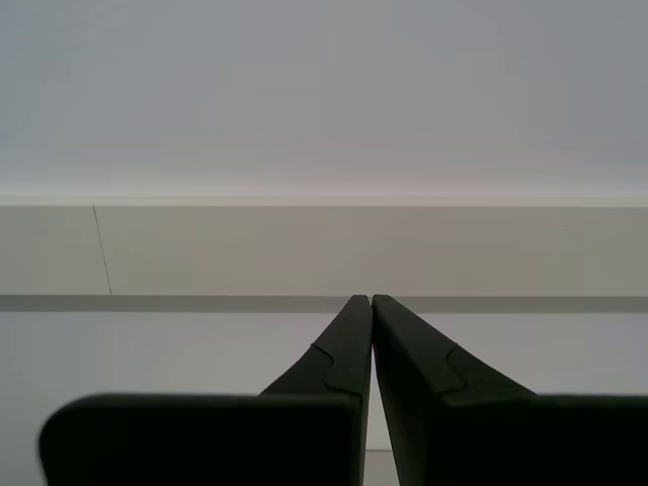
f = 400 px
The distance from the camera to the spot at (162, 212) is 452 mm.
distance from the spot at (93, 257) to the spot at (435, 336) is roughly 497 mm
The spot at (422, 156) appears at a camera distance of 456 mm.
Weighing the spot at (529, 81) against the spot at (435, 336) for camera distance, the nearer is the spot at (435, 336).
